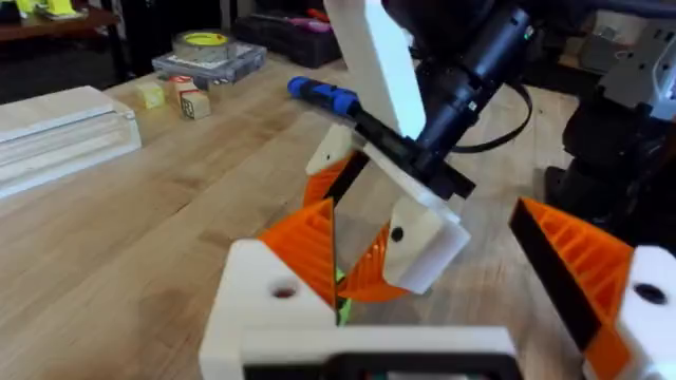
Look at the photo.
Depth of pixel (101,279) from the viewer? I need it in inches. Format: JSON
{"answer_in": 13.3}
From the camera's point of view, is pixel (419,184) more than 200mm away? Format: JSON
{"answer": true}
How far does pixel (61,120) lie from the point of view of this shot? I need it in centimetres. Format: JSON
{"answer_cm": 45.3}
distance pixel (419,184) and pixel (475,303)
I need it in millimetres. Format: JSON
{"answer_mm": 177}
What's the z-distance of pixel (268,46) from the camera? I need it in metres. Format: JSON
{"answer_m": 0.856}
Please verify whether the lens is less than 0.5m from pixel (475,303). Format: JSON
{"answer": true}
